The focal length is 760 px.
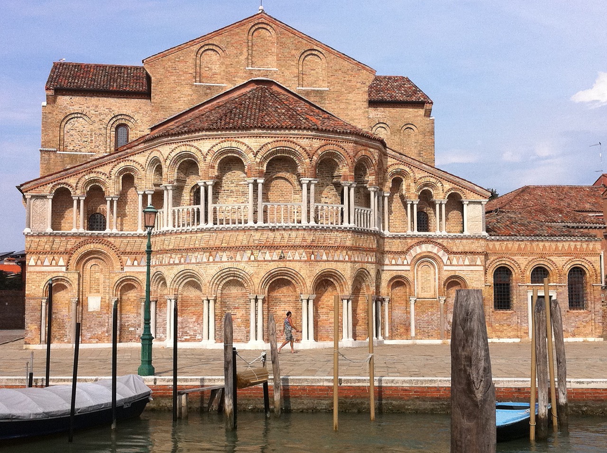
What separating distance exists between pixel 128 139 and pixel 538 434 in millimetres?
22908

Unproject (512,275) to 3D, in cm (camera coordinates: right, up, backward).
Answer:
(849, -197, -3062)

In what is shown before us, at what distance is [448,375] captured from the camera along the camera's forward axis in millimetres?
17234

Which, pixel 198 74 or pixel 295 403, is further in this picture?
pixel 198 74

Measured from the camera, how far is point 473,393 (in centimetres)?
776

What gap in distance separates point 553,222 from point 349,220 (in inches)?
537

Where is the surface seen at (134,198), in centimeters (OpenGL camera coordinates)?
(-632, 106, -2825)

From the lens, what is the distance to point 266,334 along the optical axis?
24844mm

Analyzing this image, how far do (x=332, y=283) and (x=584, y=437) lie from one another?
40.1ft

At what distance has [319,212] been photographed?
25453 millimetres

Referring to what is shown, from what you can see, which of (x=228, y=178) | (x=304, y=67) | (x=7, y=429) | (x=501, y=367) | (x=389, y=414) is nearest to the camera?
(x=7, y=429)

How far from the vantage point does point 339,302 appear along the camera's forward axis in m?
25.9

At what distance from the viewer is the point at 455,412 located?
7.86 m

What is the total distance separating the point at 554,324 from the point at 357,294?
11062 mm

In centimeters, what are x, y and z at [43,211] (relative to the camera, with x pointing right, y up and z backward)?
(-943, 56, -2739)

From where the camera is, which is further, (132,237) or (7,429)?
(132,237)

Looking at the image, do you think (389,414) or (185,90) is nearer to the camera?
(389,414)

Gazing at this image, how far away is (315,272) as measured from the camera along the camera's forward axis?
2509 centimetres

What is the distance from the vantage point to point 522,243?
3062 cm

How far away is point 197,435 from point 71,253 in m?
14.3

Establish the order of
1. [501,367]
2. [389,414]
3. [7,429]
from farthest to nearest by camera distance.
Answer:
[501,367]
[389,414]
[7,429]

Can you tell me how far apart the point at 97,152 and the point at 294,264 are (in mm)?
11873

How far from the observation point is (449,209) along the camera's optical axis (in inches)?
1188
